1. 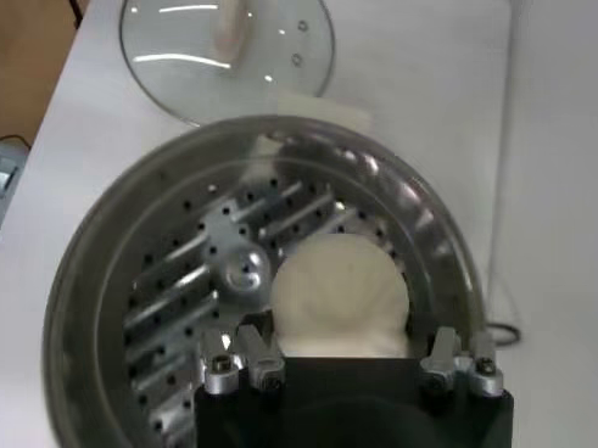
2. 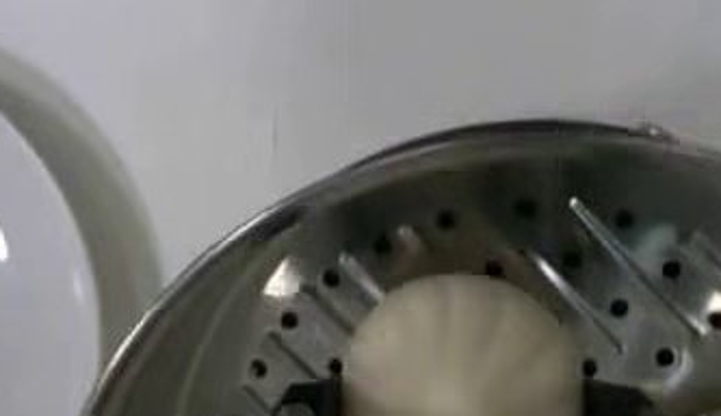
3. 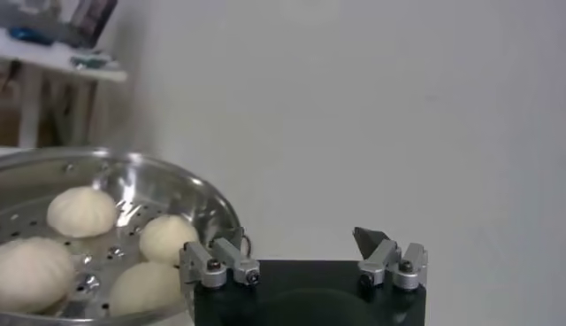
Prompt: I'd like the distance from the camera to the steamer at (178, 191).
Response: 44.6cm

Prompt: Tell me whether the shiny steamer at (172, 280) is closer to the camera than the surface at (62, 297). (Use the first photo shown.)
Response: no

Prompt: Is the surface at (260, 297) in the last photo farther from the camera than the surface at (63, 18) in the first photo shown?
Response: no

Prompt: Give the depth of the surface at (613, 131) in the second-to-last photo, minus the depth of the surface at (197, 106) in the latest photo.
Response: -64.5cm

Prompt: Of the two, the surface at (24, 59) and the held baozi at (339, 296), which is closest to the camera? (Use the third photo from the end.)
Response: the held baozi at (339, 296)

